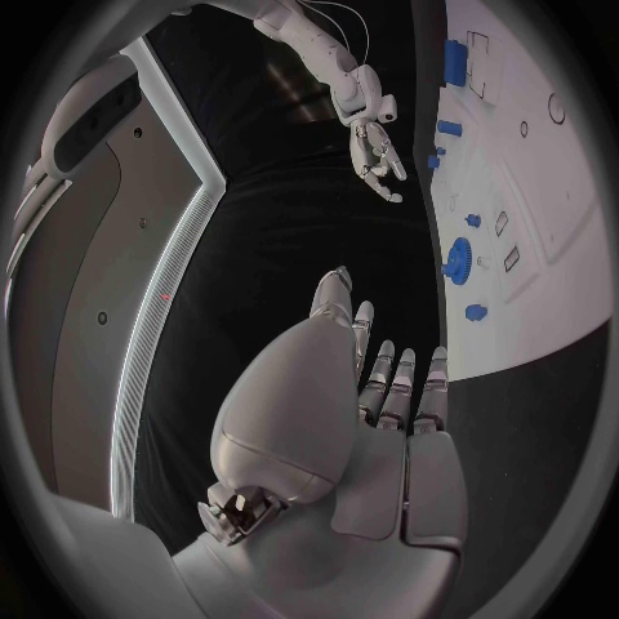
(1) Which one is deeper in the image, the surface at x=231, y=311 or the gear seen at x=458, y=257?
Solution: The surface at x=231, y=311
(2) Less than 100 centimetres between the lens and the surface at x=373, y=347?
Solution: Yes
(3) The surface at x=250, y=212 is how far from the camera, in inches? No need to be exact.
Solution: 42 inches
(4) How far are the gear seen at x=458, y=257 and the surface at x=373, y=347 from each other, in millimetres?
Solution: 435 millimetres
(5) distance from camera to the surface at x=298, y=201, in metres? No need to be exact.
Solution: 0.95 metres
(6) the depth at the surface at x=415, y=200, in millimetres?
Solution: 743 millimetres
